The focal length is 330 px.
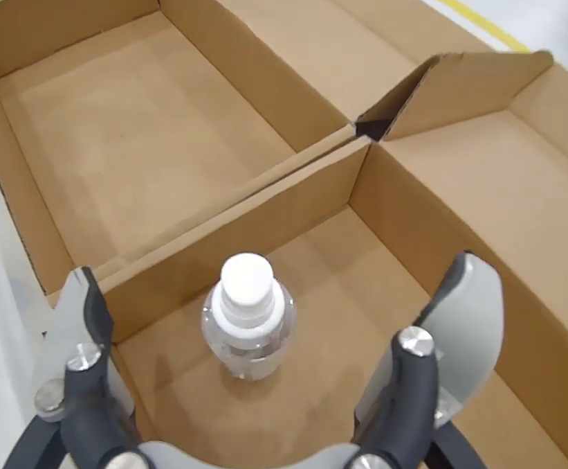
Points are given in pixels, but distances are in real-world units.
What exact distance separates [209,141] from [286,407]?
0.222 meters

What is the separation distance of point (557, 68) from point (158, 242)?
1.232 feet

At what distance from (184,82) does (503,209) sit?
0.972 feet

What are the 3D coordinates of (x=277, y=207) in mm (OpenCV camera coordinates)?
(-6, -17, 205)

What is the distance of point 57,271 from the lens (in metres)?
0.194

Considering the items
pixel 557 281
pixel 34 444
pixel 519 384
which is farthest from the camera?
pixel 519 384

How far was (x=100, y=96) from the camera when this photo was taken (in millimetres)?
313

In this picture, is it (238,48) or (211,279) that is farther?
(238,48)

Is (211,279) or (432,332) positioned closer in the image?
(432,332)

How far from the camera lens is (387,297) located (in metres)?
0.234

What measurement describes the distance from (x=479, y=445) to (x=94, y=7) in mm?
508

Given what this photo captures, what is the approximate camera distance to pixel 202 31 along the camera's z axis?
12.67 inches

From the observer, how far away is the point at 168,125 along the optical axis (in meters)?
0.299

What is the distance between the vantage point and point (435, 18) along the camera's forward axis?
366 mm

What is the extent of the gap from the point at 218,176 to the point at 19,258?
155 millimetres

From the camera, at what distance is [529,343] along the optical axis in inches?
7.22

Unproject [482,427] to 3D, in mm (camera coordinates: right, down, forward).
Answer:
(124, 119, 199)

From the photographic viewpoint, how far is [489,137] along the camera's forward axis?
0.264 m

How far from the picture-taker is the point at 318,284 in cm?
23.6

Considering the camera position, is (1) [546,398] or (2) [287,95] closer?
(1) [546,398]

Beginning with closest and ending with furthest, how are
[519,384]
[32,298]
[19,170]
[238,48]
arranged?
[32,298] < [519,384] < [19,170] < [238,48]

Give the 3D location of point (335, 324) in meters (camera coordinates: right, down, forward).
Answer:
(0.034, 0.061, 0.224)
